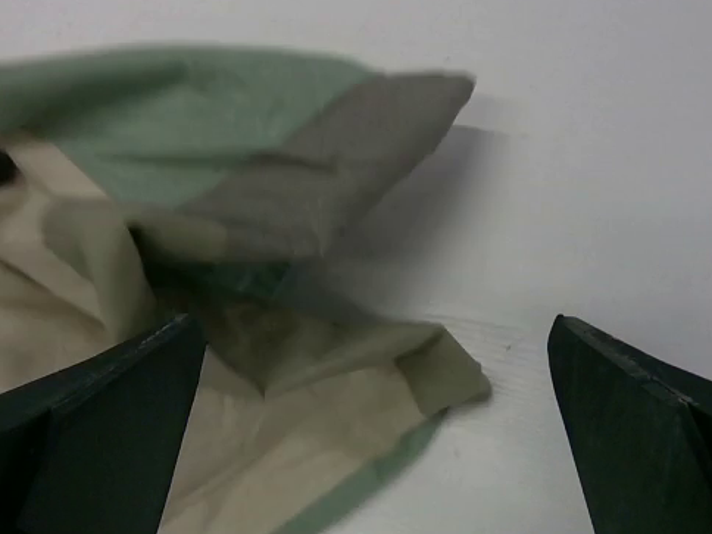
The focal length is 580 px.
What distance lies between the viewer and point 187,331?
0.462 ft

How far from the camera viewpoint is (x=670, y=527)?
8.6 centimetres

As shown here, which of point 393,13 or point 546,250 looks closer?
point 546,250

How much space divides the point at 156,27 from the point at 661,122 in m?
0.40

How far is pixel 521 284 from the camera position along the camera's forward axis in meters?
0.35

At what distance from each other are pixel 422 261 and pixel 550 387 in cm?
10.7

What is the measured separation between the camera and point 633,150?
35.7 cm

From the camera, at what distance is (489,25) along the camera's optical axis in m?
0.41

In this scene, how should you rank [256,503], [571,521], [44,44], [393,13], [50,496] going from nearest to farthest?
[50,496]
[571,521]
[256,503]
[393,13]
[44,44]

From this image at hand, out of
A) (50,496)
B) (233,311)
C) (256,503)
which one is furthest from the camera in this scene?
(233,311)

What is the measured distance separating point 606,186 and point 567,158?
0.03m

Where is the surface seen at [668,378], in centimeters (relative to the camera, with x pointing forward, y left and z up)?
(9.5, -5.2, -1.9)

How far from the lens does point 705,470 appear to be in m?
0.08

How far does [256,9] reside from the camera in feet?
1.54

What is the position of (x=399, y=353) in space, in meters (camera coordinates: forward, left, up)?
(0.345, -0.026, -0.051)

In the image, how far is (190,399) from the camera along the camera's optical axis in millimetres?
142

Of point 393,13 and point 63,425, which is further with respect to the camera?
point 393,13

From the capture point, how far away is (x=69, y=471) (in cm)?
9.0

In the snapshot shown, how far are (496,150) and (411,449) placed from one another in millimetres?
197

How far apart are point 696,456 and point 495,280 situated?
278 millimetres

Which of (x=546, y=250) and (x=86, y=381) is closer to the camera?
(x=86, y=381)

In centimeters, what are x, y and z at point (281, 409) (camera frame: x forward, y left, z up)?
(34.5, 4.3, -8.4)

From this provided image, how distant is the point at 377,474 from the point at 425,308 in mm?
101
